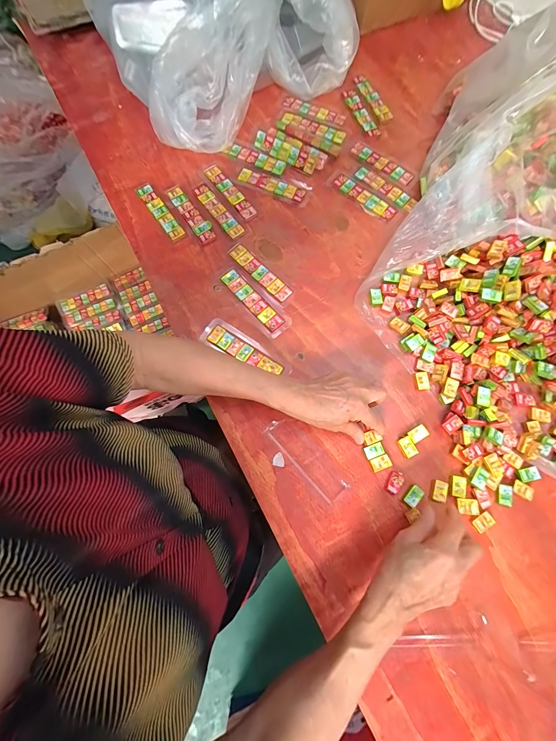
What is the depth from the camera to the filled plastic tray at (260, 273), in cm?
44.8
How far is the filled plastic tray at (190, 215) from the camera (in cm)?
47.0
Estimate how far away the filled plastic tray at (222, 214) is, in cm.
47.5
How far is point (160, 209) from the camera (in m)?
0.467
